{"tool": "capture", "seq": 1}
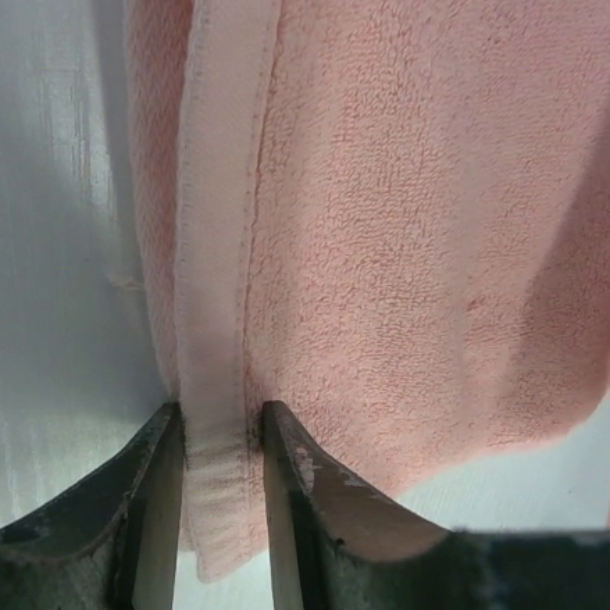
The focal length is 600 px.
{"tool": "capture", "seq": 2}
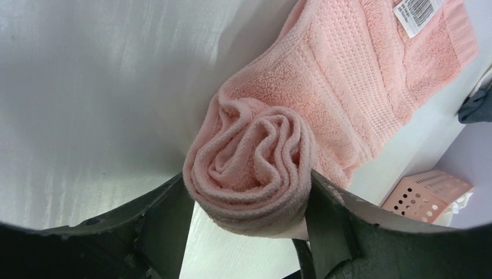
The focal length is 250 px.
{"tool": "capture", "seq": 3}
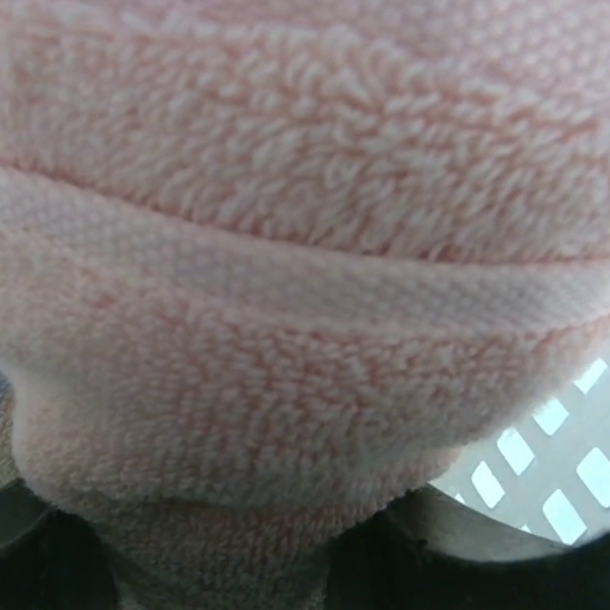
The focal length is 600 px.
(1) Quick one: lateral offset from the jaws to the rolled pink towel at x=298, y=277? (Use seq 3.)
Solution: Right: 0.8 centimetres
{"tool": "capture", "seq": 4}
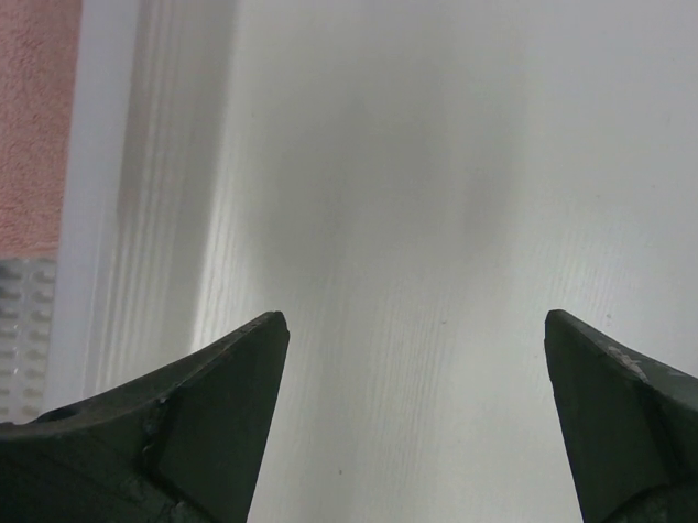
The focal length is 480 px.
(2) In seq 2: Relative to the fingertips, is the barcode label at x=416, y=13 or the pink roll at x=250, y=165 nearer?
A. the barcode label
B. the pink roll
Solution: B.
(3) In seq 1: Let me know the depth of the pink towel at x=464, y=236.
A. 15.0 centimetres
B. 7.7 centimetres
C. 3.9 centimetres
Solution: A.
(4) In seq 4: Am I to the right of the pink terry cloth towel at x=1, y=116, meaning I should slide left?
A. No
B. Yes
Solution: B.
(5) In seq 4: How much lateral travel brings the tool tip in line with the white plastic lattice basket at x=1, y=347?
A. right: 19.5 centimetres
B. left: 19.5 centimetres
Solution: B.
